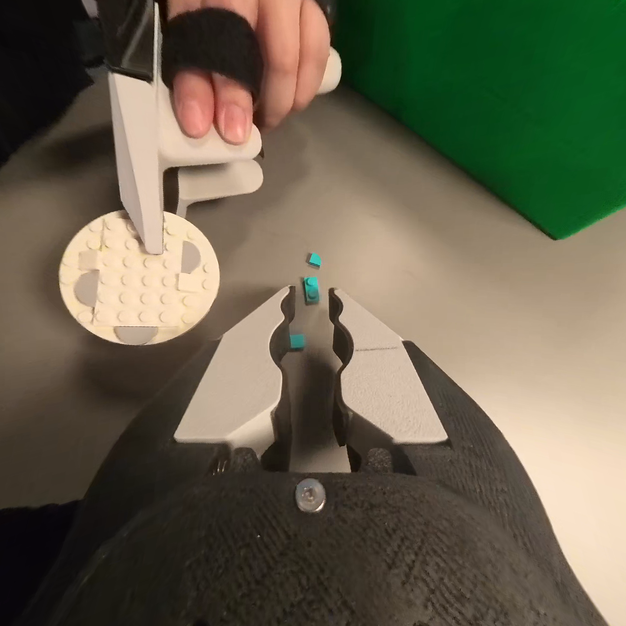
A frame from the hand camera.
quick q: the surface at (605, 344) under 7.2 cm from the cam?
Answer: no
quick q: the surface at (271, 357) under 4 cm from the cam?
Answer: no
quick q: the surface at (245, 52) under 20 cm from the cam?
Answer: yes
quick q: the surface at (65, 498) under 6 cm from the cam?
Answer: no
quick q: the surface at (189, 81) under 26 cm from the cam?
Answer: yes
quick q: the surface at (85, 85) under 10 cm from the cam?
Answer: no
